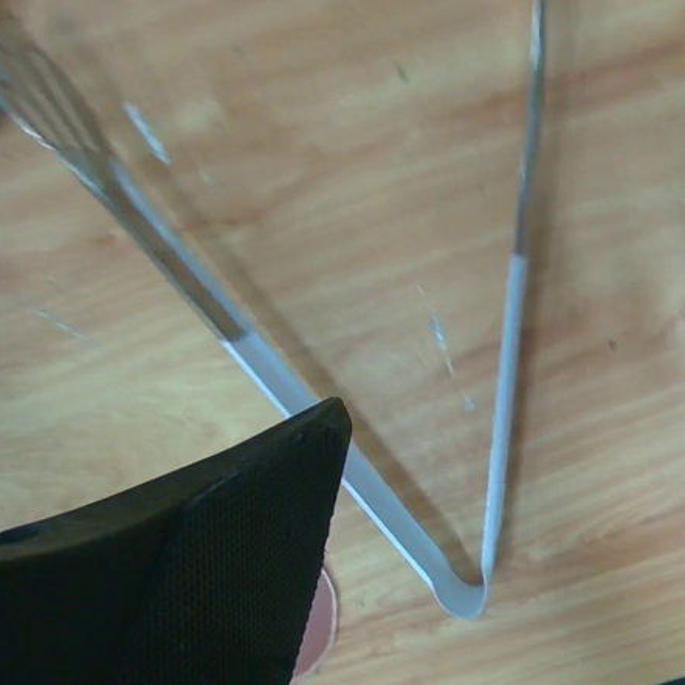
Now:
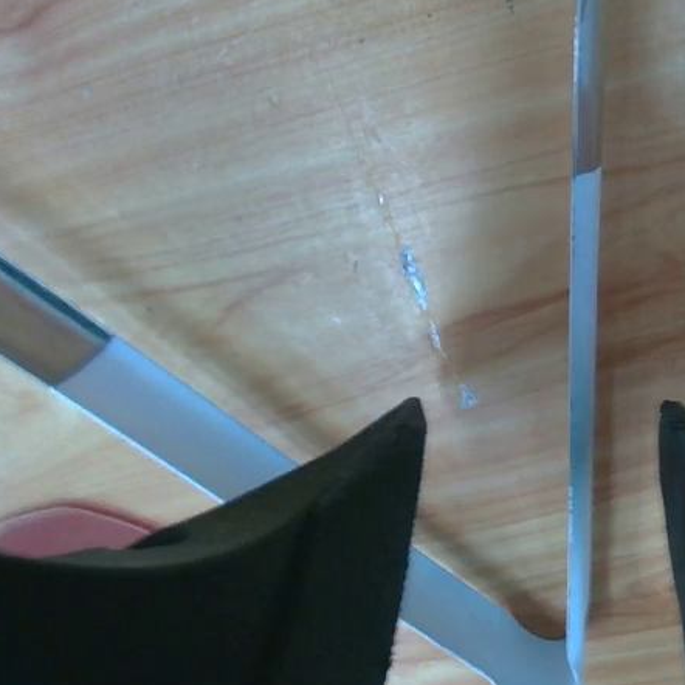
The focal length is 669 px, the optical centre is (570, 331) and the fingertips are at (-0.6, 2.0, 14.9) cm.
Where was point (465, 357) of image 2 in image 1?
[467, 378]
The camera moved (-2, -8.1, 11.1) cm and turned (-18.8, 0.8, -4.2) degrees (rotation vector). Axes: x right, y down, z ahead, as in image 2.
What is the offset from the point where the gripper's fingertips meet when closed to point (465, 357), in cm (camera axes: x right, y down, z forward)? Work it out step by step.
Match in image 1: (467, 378)
Lens distortion: small
With the camera's turn undone = (467, 378) rotated by (18.8, -0.8, 4.2) degrees = (459, 146)
Disparity in y = 146 - 357 = -211 px
Pixels from centre = 146 - 331 = -185 px
Depth = (focal length × move down - pixels from centre × move ahead) / disparity = (669 × (-8.1) - (-185) × 11.1) / (-211) = (-5418.9 - (-2053.5)) / (-211) = -3365.4 / (-211) = 15.9 cm
Right of the camera = (x - centre x) × depth / focal length = (465 - 570) × 15.9 / 669 = -2.5 cm
Down from the camera = (y - centre y) × depth / focal length = (357 - 331) × 15.9 / 669 = 0.6 cm
Offset = (right, down, depth) - fingertips = (-2.5, 0.6, 15.9) - (-0.6, 2.0, 14.9) = (-1.9, -1.4, 1.0) cm
Between the fingers? no
